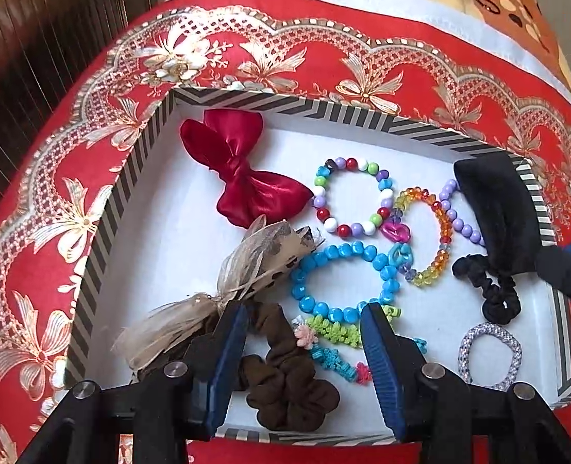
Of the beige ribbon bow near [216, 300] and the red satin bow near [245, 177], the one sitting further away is the red satin bow.
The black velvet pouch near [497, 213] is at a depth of 208 mm.
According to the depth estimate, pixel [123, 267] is 182 mm from the camera.
